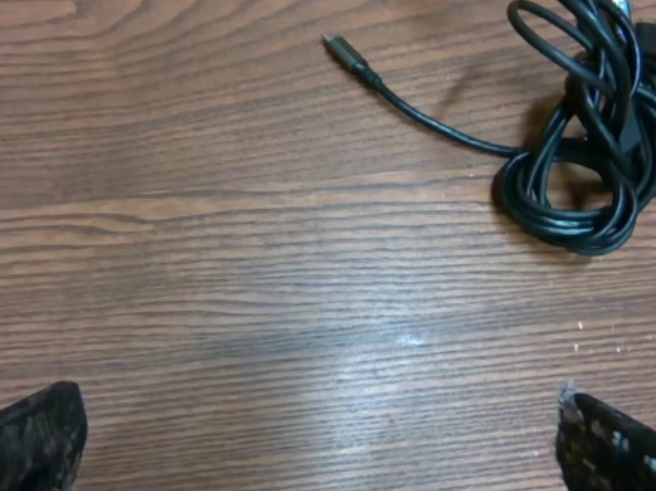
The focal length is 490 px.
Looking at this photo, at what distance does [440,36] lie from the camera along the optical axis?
0.27 metres

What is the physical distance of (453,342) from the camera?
21.8cm

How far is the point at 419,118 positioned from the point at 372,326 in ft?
0.36

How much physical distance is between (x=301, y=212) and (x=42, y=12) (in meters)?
0.18

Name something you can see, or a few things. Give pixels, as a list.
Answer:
- cables (596, 138)

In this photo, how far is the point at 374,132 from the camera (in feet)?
0.82

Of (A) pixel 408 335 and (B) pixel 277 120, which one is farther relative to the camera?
(B) pixel 277 120

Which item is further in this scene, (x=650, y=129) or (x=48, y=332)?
(x=650, y=129)

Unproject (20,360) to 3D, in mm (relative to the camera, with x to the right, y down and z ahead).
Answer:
(-130, 49, 204)

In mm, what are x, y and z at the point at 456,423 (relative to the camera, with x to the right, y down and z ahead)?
(55, 76, 207)

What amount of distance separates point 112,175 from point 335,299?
0.12 meters

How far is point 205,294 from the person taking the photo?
0.22 metres

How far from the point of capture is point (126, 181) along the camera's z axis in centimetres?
23.3

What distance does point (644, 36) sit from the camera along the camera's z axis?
27.5cm

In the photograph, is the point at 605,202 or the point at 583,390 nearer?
the point at 583,390

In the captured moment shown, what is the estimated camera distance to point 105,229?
8.83 inches

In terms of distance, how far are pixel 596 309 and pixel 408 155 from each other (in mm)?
116

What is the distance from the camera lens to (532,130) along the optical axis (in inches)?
10.11
